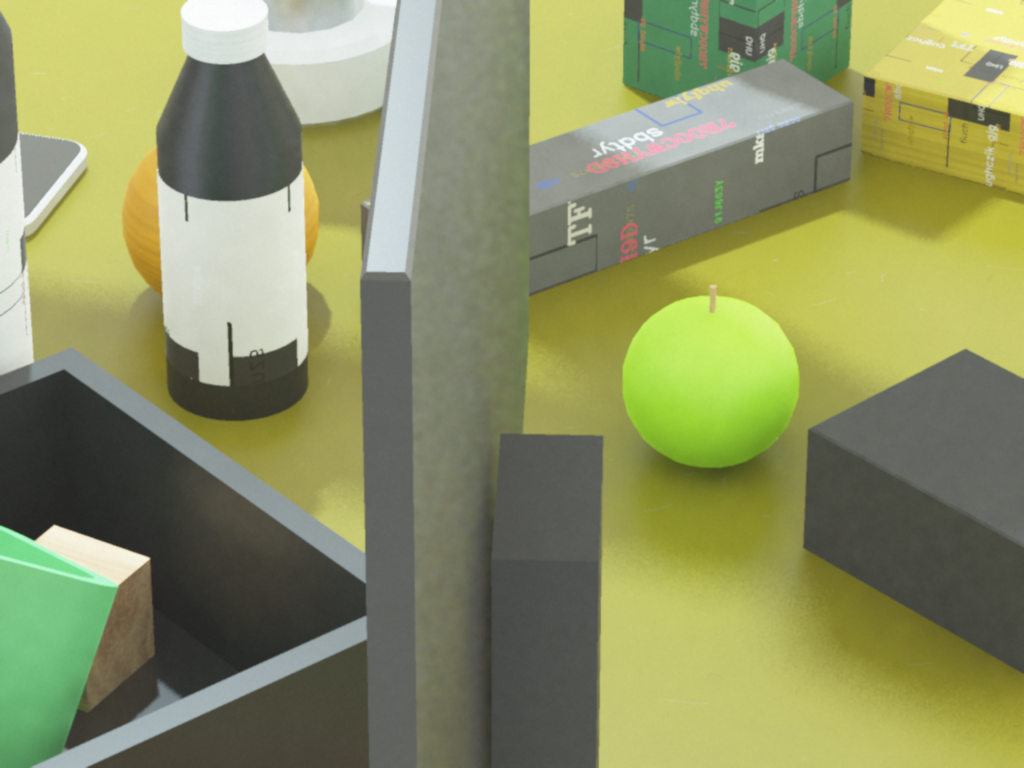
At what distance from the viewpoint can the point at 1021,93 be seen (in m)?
1.77

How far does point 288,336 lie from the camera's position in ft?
5.33

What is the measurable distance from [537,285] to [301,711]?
36.8 cm

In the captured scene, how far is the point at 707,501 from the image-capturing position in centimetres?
158.8

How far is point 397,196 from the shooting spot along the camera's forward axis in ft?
2.39

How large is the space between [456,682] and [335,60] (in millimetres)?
922

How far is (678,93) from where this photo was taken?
72.37 inches

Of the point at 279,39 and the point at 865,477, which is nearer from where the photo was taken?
the point at 865,477

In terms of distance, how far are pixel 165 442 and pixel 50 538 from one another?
0.05m

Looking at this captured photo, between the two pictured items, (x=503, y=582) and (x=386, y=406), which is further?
(x=503, y=582)

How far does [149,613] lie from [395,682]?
29.49 inches

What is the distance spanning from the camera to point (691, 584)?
1544mm

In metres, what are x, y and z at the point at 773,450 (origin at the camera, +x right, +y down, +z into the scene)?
(0.094, 0.024, 1.617)

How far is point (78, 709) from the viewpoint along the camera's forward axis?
4.832 feet

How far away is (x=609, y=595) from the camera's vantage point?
1.54 m

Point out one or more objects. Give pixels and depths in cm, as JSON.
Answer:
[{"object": "box", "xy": [680, 169], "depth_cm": 172.7}]

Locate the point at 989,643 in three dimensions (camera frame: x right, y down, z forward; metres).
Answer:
(0.159, 0.086, 1.505)
